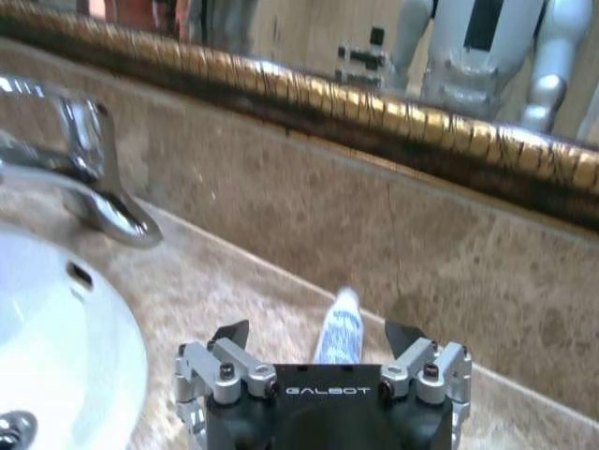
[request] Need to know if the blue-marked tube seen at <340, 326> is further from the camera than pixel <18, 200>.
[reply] no
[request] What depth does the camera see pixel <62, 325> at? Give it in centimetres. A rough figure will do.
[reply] I'd say 36 cm.
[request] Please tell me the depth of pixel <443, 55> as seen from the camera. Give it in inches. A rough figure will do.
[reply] Close to 36 in.
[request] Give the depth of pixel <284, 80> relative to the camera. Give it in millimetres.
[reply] 322 mm, roughly.
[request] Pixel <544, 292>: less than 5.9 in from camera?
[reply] no
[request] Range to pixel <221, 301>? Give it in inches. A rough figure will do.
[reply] 12 in.
